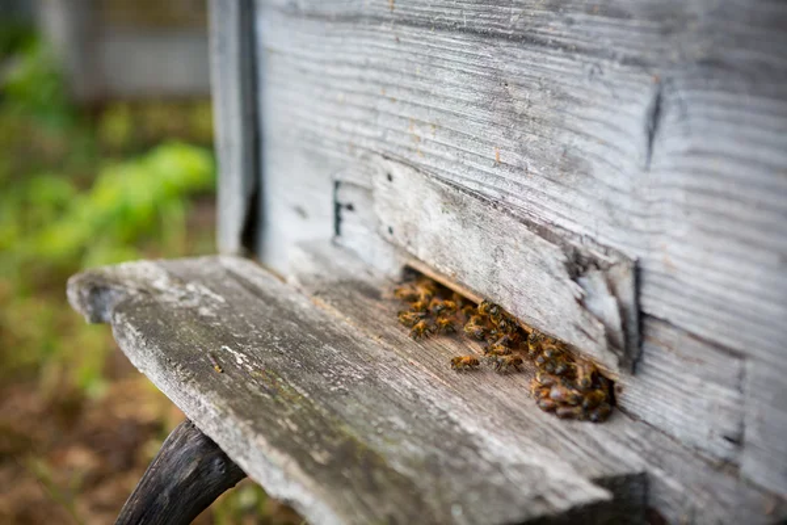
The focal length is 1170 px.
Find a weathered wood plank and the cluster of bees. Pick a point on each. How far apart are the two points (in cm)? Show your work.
Weathered wood plank: at (514, 264), depth ≈ 50.5 cm
Cluster of bees: at (509, 349), depth ≈ 51.0 cm
Difference in the image plane ≈ 3.7 cm
Depth difference = 51.0 - 50.5 = 0.5 cm
Total distance = √(difference in the image plane² + depth difference²) = √(3.7² + 0.5²) = 3.7 cm
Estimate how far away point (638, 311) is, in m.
0.456
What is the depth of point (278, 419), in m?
0.445
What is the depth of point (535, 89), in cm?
48.6
